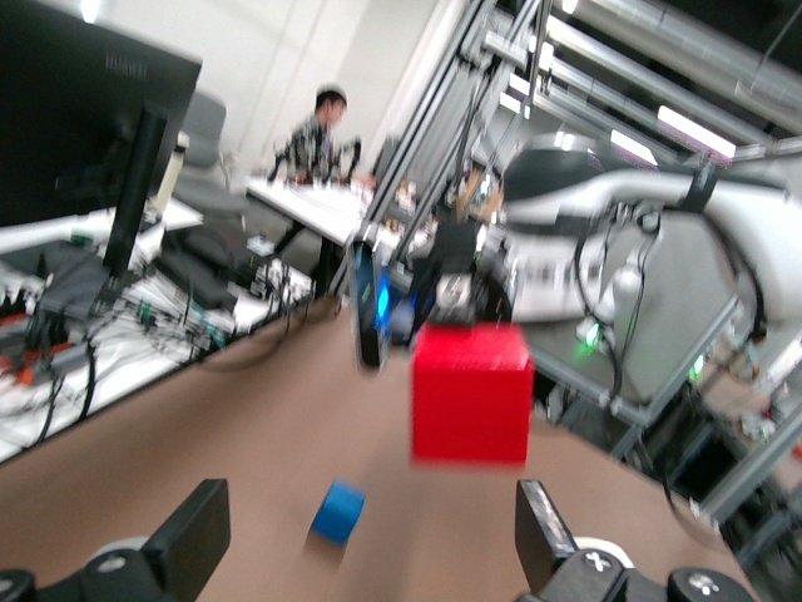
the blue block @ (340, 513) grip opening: 5.0 centimeters
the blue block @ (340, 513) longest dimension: 7.3 centimeters
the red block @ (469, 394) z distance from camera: 28.8 centimeters
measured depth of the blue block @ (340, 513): 61.7 centimeters
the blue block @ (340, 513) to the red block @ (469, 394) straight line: 40.9 centimeters
